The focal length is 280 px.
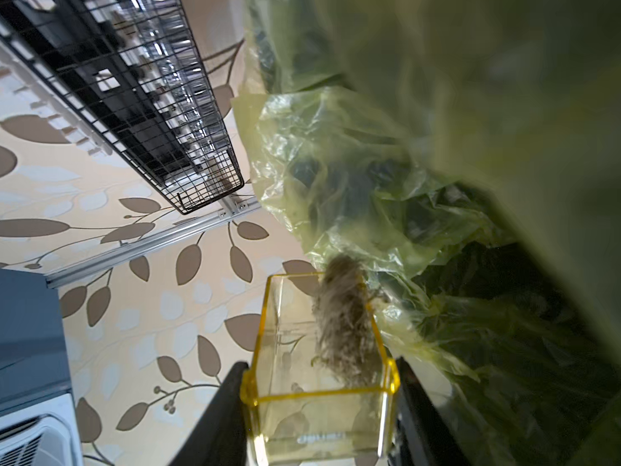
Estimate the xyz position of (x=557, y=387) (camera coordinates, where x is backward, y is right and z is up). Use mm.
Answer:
(-135, 120, -70)

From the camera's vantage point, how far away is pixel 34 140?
43.9 centimetres

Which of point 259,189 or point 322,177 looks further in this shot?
point 259,189

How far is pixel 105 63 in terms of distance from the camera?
0.194 metres

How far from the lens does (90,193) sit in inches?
23.68

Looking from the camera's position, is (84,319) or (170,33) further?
(84,319)

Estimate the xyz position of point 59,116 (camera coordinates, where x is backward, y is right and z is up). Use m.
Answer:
(-0.211, -0.184, 0.080)

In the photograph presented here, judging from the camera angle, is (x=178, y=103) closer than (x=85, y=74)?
No

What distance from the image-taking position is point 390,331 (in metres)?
0.189

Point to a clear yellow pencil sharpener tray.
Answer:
(321, 409)

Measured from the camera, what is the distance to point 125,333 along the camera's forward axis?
848mm

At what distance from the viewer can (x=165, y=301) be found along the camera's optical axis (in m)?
0.867

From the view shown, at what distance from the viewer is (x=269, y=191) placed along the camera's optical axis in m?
0.170

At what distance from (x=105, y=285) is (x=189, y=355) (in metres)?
0.329

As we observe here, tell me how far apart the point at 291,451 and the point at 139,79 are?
0.801ft

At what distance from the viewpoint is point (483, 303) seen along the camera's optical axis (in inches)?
7.04

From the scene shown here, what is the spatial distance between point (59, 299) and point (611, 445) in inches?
45.52

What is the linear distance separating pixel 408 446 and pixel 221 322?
850 millimetres
